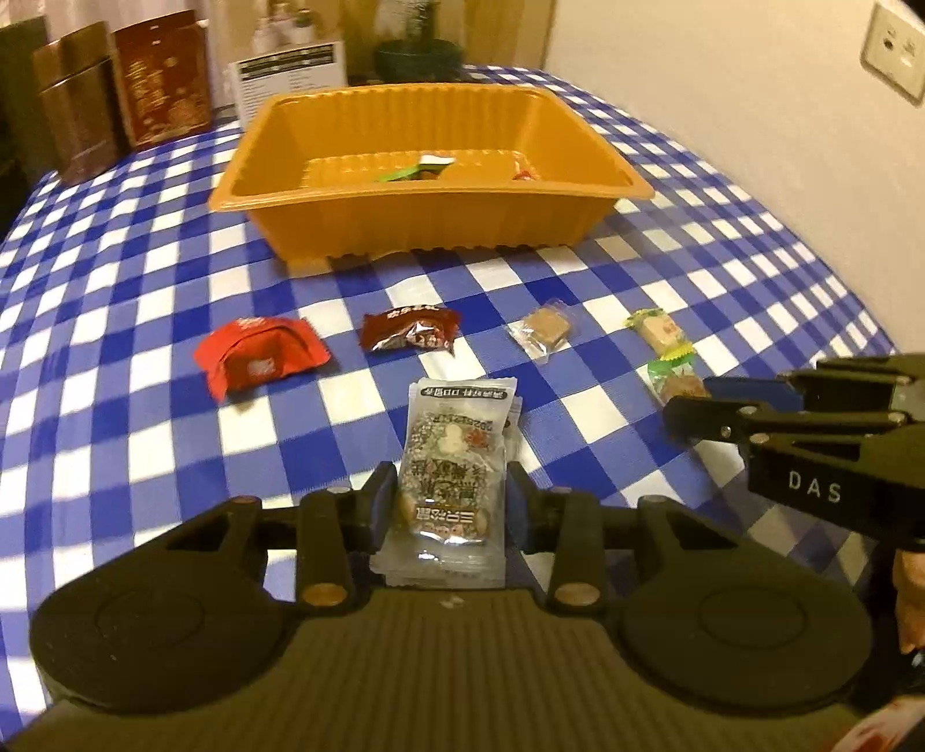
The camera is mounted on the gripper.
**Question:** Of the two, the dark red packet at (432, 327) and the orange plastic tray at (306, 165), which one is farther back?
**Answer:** I'd go with the orange plastic tray.

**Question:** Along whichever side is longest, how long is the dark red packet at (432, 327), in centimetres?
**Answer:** About 5.3 centimetres, I think.

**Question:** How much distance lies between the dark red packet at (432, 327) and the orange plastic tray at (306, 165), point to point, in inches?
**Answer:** I get 9.7 inches.

